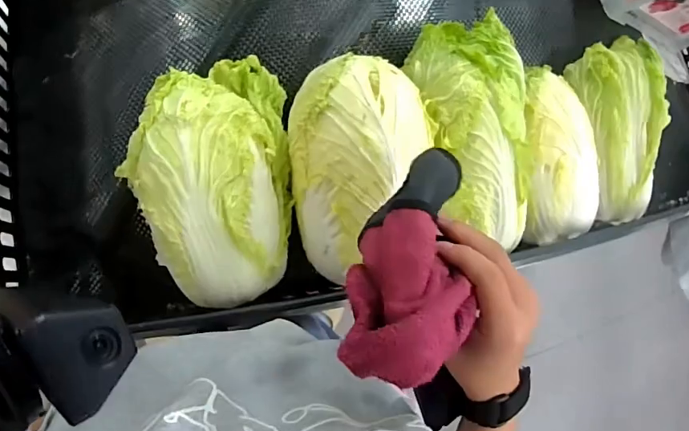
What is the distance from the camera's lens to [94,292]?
51.3 cm

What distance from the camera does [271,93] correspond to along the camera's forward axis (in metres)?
0.51

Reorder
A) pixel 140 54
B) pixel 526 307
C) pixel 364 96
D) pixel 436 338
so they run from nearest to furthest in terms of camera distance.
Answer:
pixel 436 338 → pixel 526 307 → pixel 364 96 → pixel 140 54

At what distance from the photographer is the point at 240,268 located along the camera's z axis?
45.6 cm

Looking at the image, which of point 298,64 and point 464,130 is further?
point 298,64

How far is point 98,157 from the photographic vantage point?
1.698 ft

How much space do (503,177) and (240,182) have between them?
262mm

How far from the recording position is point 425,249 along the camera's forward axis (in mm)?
294

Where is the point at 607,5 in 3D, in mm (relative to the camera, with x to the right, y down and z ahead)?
(388, -285, 580)

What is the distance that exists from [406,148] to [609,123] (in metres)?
0.33

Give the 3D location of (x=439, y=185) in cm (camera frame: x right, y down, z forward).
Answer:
(6.8, -2.1, 34.7)

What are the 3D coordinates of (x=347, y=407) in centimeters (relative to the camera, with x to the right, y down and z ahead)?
(0.7, 15.9, 39.0)

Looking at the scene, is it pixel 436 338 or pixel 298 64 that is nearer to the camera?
pixel 436 338

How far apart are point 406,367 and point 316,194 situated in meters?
0.24

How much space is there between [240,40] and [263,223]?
20.8 cm

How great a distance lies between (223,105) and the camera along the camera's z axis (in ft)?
1.43

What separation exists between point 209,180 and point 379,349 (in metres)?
0.25

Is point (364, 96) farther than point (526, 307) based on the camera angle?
Yes

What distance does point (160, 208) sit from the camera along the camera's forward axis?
424 mm

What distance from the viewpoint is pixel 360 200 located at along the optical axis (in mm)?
450

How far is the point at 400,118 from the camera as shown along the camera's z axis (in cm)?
43.8

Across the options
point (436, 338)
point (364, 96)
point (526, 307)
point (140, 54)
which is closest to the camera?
point (436, 338)

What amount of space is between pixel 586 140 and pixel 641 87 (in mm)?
123
